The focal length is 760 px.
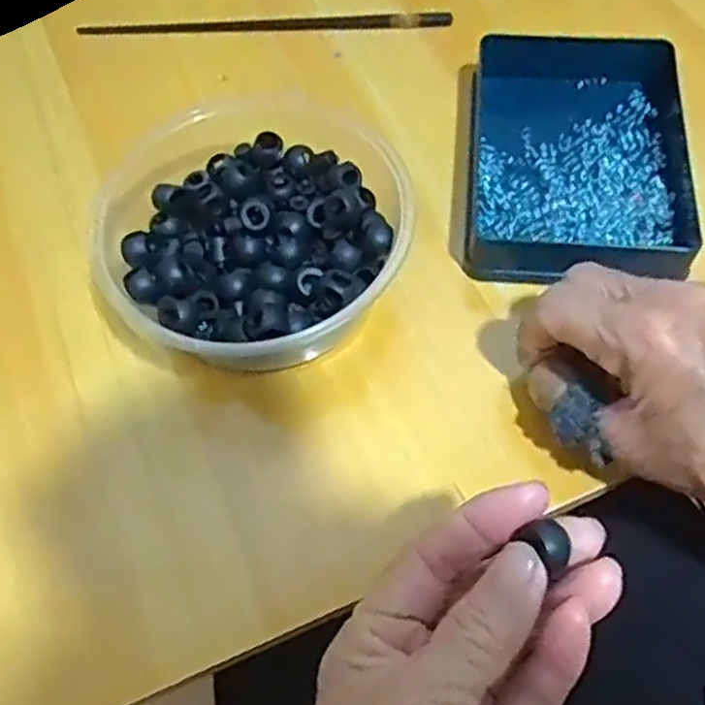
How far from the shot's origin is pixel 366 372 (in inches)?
14.35

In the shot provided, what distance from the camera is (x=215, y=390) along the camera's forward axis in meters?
0.362

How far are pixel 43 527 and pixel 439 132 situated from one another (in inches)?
11.50

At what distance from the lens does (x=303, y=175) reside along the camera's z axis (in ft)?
1.252

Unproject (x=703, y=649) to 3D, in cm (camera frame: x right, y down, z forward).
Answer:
(16.0, 13.5, 34.9)

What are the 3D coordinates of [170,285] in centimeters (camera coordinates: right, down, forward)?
(-8.1, -3.0, 34.1)

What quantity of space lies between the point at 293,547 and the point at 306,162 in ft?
0.613

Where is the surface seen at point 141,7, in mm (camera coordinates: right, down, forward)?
(-139, -227, 501)

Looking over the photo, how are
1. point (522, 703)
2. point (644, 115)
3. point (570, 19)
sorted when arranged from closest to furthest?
point (522, 703) < point (644, 115) < point (570, 19)

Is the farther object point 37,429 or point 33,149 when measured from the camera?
point 33,149

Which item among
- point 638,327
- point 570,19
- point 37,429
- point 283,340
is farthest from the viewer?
point 570,19

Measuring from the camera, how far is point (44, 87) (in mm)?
470

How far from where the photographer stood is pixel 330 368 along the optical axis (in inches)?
14.31

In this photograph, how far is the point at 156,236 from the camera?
37.2cm

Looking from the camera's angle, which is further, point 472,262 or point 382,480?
point 472,262

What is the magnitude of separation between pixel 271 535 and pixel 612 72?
316 mm

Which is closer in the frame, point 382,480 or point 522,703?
point 522,703

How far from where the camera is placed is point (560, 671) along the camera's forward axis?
9.22 inches

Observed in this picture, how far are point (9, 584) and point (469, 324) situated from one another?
235 mm

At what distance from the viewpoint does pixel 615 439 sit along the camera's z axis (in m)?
0.297

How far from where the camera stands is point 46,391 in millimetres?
369

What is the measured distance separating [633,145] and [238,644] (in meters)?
0.320

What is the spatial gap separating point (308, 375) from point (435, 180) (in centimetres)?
13.8
